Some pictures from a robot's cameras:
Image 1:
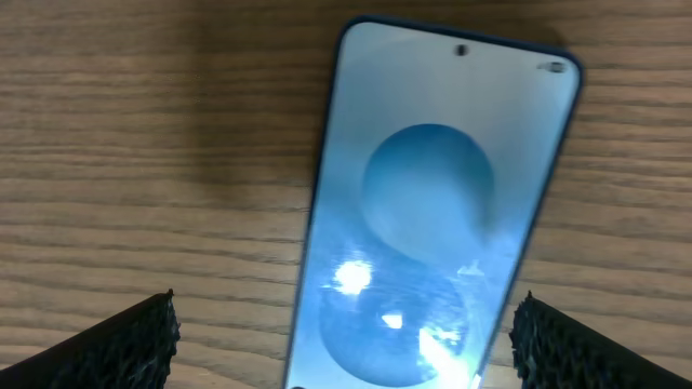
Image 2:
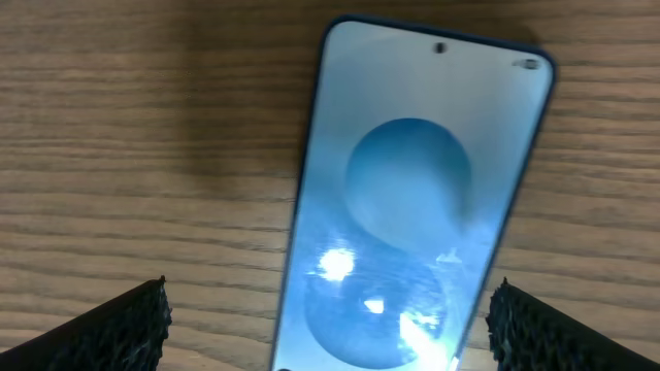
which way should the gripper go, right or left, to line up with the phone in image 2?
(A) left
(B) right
(B)
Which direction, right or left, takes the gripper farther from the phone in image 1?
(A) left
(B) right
(A)
